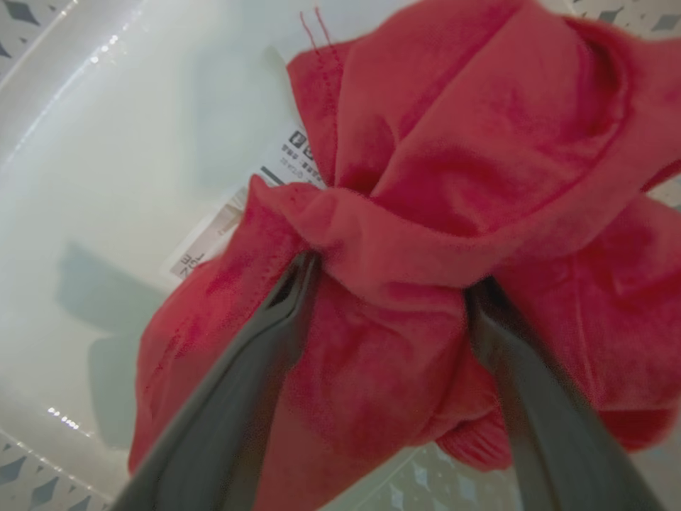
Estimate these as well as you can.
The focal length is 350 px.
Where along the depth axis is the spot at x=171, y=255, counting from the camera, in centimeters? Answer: 13.6 centimeters, roughly.
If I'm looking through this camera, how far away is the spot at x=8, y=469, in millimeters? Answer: 118 millimeters or so.
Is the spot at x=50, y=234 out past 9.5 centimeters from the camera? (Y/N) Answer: Y
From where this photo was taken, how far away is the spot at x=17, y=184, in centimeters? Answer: The camera is 11.3 centimeters from the spot at x=17, y=184.
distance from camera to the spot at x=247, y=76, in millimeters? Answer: Approximately 127 millimeters.
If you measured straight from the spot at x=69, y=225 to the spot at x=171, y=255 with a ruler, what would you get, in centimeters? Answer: It comes to 3.4 centimeters.
